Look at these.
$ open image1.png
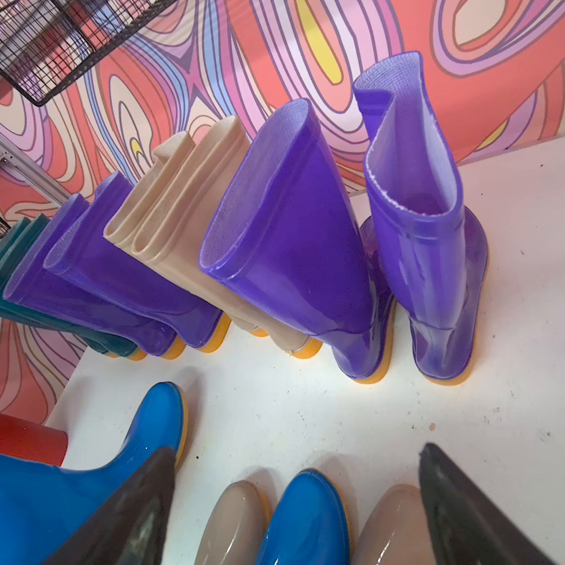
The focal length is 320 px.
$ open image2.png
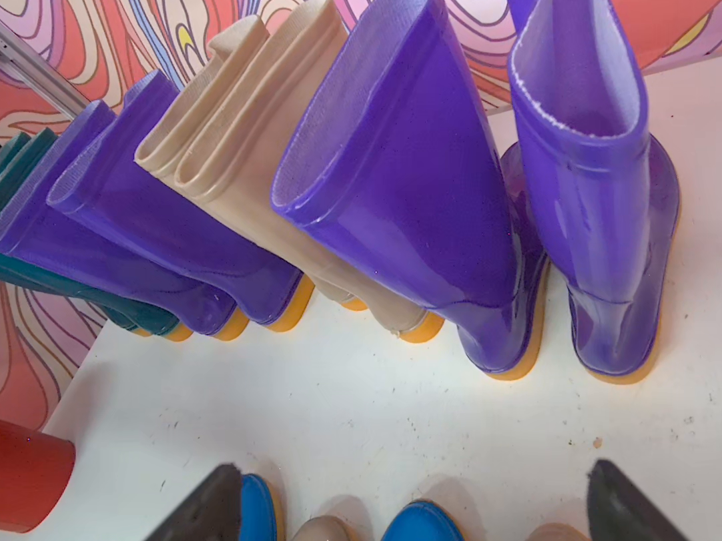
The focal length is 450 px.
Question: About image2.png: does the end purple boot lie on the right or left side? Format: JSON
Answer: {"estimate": "right"}

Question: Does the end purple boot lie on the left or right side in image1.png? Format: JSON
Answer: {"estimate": "right"}

